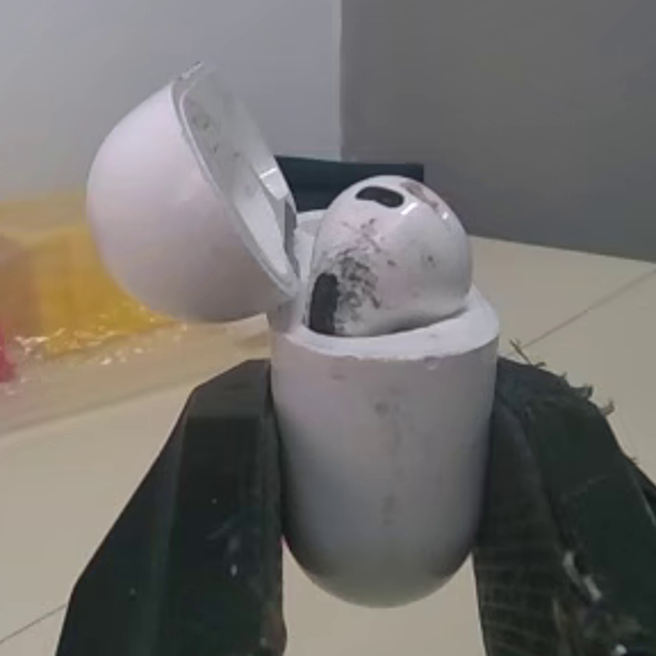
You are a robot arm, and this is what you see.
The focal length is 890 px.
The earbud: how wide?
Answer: My estimate is 1.4 cm.
